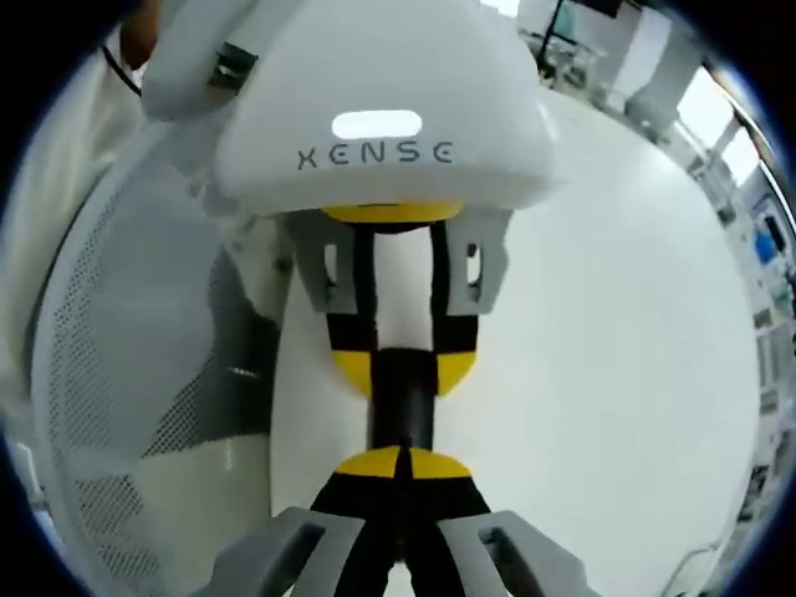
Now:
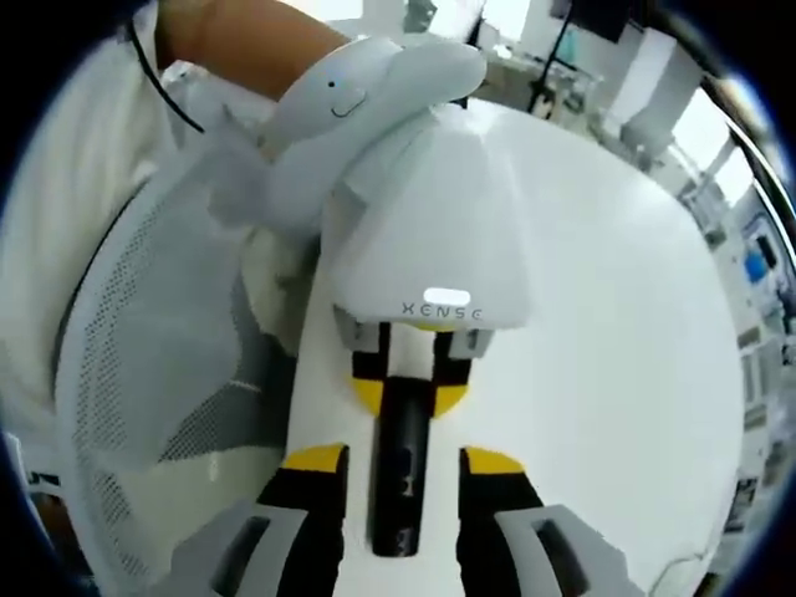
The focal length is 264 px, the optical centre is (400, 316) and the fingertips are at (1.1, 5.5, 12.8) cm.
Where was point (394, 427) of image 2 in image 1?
[391, 413]
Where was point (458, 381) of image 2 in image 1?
[463, 346]
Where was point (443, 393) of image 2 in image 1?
[446, 364]
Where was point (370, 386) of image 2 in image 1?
[354, 358]
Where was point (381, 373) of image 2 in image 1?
[369, 344]
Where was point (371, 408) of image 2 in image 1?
[363, 389]
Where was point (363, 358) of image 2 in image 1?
[340, 322]
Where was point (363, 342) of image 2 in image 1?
[338, 301]
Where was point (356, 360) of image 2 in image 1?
[331, 325]
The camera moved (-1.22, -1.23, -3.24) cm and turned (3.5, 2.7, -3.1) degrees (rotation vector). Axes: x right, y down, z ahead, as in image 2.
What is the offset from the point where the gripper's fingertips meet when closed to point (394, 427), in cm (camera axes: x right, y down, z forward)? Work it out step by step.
Same point in image 1: (391, 413)
Lens distortion: small
Corrected for the turn = (391, 413) rotated by (-3.5, -2.7, 3.1) degrees = (372, 431)
Parallax in x = 372 - 394 = -22 px
Pixels from centre = 372 - 400 = -28 px
Depth = (focal length * move right - pixels from centre * move ahead) / parallax = (264 * (-1.22) - (-28) * (-3.24)) / (-22) = (-322.08 - 90.72) / (-22) = -412.8 / (-22) = 18.8 cm
Right of the camera: about -0.4 cm
Down from the camera: about 8.4 cm
Offset = (right, down, depth) - fingertips = (-0.4, 8.4, 18.8) - (1.1, 5.5, 12.8) = (-1.5, 2.9, 6.0) cm
Between the fingers? no
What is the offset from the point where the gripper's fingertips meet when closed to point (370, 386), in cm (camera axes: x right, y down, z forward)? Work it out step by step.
Same point in image 1: (354, 358)
Lens distortion: small
Corrected for the turn = (354, 358) rotated by (-3.5, -2.7, 3.1) degrees = (338, 372)
Parallax in x = 338 - 370 = -32 px
Pixels from centre = 338 - 400 = -62 px
Depth = (focal length * move right - pixels from centre * move ahead) / parallax = (264 * (-1.22) - (-62) * (-3.24)) / (-32) = (-322.08 - 200.88) / (-32) = -522.96 / (-32) = 16.3 cm
Right of the camera = (x - centre x) * depth / focal length = (370 - 400) * 16.3 / 264 = -1.9 cm
Down from the camera = (y - centre y) * depth / focal length = (386 - 316) * 16.3 / 264 = 4.3 cm
Offset = (right, down, depth) - fingertips = (-1.9, 4.3, 16.3) - (1.1, 5.5, 12.8) = (-3.0, -1.2, 3.5) cm
Between the fingers? no
